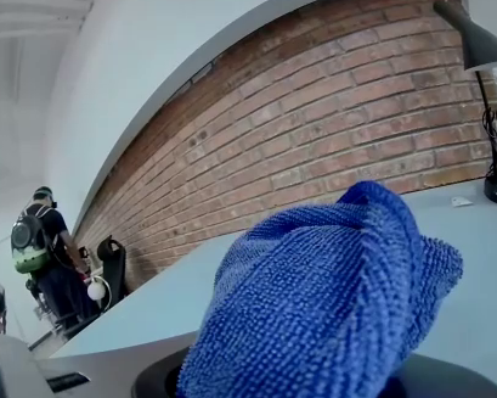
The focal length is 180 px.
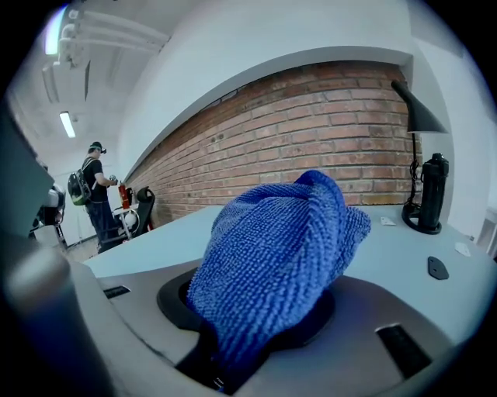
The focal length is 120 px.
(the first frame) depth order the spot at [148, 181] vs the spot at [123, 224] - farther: spot at [123, 224]
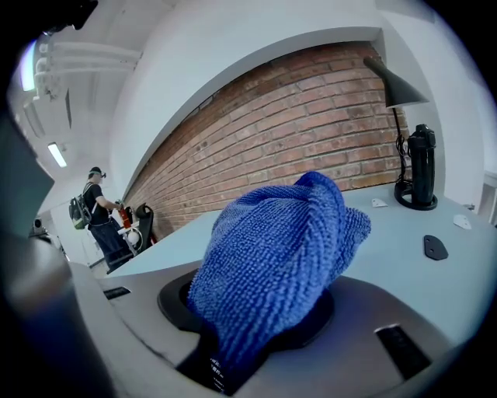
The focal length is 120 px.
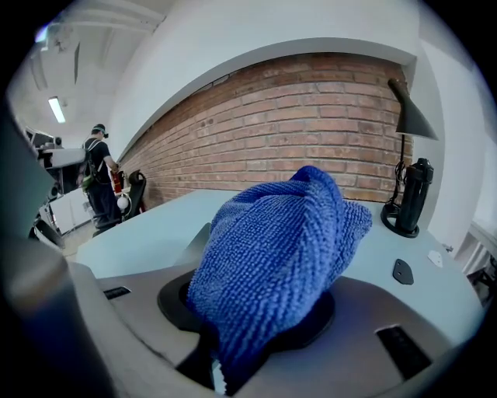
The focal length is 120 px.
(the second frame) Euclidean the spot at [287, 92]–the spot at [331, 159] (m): 0.378
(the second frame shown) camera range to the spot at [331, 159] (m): 0.429
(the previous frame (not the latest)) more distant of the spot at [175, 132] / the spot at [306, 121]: spot at [175, 132]
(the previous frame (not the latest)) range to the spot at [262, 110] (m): 0.475
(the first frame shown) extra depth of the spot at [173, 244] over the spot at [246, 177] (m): 0.375
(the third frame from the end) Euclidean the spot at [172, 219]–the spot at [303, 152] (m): 1.480
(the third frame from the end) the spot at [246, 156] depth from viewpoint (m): 0.620
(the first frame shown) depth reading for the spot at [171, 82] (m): 0.672
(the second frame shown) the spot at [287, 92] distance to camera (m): 0.432
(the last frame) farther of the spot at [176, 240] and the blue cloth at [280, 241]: spot at [176, 240]
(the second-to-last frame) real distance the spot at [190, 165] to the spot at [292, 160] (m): 0.700
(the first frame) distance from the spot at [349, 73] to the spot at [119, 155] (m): 1.273
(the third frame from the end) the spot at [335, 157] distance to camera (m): 0.419
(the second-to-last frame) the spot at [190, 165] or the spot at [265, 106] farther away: spot at [190, 165]
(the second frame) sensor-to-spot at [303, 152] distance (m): 0.477
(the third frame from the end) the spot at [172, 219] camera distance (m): 1.264
